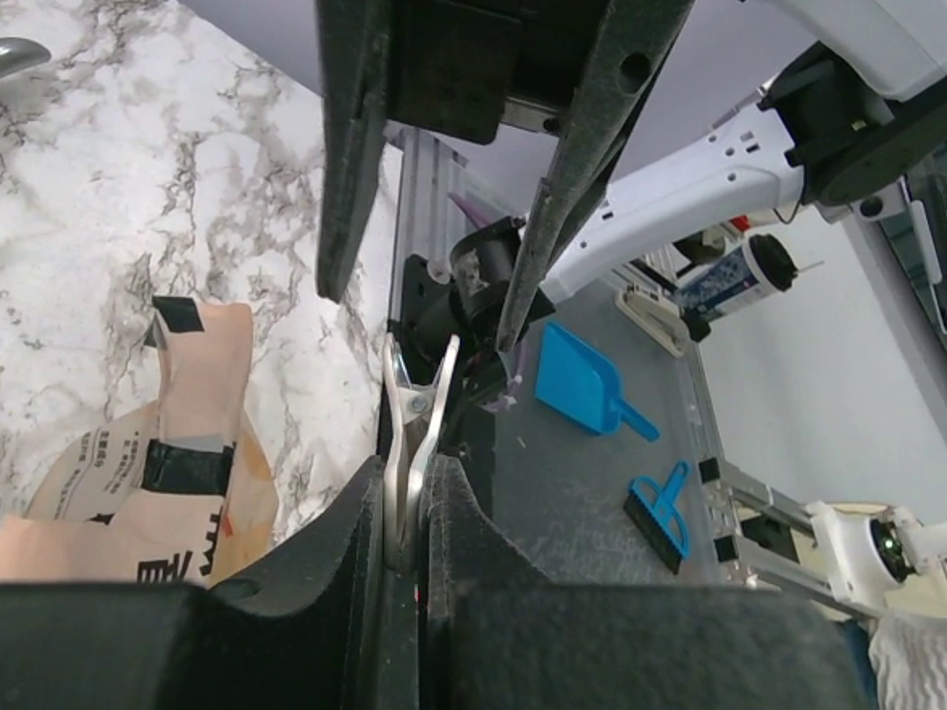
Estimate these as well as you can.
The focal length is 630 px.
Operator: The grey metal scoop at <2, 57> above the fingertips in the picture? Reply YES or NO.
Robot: YES
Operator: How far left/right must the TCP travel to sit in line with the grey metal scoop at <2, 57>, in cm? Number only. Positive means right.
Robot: -26.4
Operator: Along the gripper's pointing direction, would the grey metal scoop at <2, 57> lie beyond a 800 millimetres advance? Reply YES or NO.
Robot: NO
